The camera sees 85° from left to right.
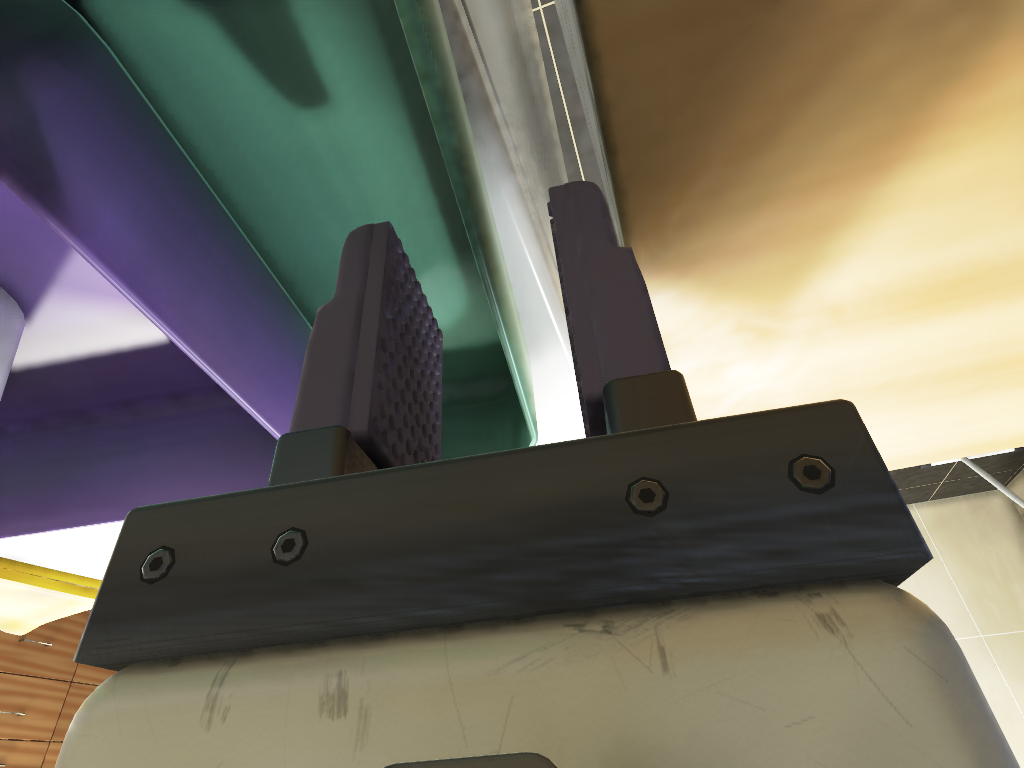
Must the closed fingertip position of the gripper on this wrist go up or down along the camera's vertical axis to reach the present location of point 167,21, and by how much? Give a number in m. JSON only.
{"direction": "up", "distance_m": 0.051}

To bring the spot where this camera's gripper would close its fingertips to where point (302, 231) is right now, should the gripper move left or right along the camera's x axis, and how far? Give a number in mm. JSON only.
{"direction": "left", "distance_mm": 56}

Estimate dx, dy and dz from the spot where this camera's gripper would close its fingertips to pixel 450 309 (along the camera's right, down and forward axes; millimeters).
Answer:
(-16, 0, 66)

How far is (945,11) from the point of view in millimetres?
120

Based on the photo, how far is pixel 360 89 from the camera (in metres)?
0.132

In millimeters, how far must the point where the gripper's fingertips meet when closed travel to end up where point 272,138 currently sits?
67

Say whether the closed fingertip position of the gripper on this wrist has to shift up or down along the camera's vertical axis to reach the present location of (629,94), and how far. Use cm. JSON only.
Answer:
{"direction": "up", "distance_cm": 4.2}

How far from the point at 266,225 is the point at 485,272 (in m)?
0.074

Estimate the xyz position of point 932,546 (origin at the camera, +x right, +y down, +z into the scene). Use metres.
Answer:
(1.942, 0.751, 2.575)

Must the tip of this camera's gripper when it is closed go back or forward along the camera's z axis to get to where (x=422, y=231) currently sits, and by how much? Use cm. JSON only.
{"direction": "forward", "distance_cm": 3.8}

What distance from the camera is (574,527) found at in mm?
62

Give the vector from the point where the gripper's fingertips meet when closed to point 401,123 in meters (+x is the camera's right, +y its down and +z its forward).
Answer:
(-0.022, -0.039, 0.011)

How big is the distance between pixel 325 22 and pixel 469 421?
5.56 inches

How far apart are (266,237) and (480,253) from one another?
77 mm

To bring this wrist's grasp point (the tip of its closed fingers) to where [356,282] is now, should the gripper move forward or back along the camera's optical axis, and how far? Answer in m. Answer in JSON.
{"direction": "back", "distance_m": 0.024}

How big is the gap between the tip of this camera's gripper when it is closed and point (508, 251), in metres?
0.053

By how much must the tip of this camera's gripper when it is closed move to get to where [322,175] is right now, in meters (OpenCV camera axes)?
(-0.046, -0.030, 0.021)

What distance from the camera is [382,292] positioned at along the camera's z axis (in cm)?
10.3

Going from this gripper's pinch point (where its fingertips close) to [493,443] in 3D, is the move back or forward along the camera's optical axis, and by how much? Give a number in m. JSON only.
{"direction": "forward", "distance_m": 0.087}

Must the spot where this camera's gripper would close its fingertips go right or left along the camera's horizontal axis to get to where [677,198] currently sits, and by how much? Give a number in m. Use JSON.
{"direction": "right", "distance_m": 0.051}
